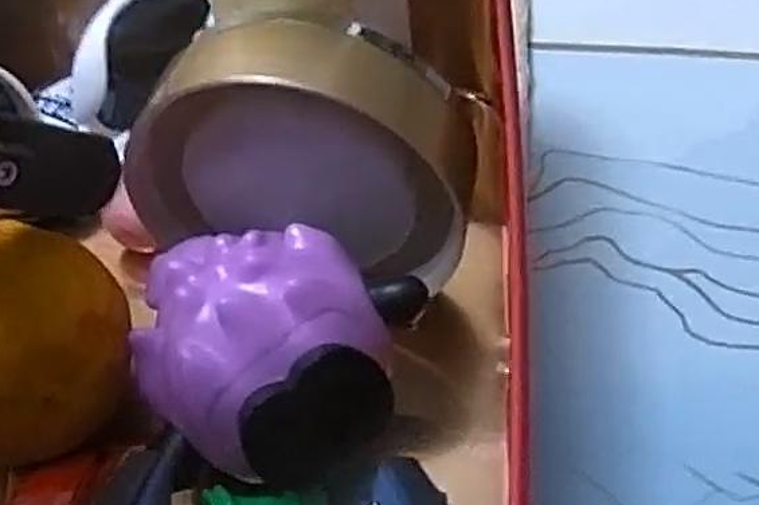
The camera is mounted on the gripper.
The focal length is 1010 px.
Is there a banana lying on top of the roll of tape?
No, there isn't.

Would the item @ 258,337 make it through a 3 cm-wide passage?
no

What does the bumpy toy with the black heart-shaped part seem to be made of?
Shiny plastic or rubber

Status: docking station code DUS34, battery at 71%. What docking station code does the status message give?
The docking station code is DUS34.

Pick the nearer of the item @ 258,337 and the item @ 742,243.
the item @ 258,337

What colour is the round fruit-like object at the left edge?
Yellow-orange

